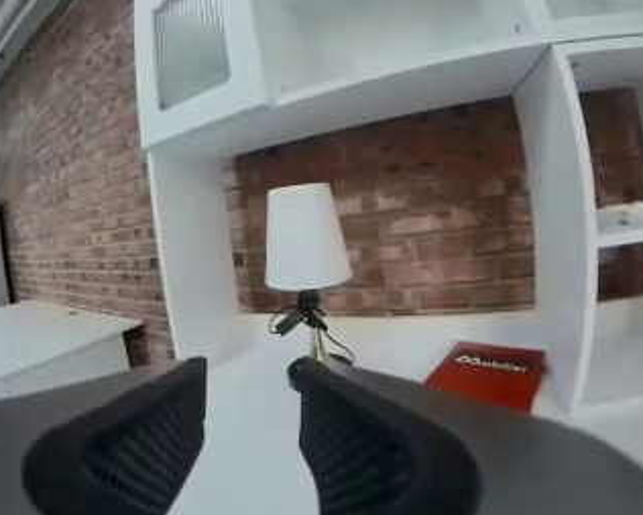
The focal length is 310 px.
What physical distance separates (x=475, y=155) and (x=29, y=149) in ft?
7.248

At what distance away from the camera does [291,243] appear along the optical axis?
0.518m

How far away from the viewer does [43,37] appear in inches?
42.31

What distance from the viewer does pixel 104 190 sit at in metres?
1.040

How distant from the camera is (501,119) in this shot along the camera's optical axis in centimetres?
59.6

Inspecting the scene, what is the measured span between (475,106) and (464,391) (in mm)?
552

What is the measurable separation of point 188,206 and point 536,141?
694mm

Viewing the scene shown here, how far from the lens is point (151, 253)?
100.1 cm

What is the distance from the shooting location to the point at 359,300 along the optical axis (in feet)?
2.569

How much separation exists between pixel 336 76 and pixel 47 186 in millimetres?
1622

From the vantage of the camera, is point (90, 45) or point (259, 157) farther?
point (90, 45)

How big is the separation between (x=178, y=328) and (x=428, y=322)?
0.525 metres

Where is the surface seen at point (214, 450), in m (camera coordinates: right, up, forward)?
(-0.148, -0.299, 0.421)

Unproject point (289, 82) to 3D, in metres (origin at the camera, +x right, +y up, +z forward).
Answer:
(-0.048, 0.320, 0.506)

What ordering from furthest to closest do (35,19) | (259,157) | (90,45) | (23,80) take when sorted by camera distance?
(23,80) → (35,19) → (90,45) → (259,157)

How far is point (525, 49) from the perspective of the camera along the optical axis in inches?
12.83

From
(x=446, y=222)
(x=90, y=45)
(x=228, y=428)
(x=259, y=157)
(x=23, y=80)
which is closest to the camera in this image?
(x=228, y=428)

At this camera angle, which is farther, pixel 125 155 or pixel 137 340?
pixel 137 340

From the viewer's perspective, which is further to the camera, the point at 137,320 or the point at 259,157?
the point at 137,320

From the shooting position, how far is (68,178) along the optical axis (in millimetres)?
1129

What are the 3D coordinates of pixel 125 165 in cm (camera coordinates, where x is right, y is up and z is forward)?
(-73.8, 33.6, 97.3)

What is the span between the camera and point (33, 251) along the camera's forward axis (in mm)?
1388

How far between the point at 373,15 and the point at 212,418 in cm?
87.5
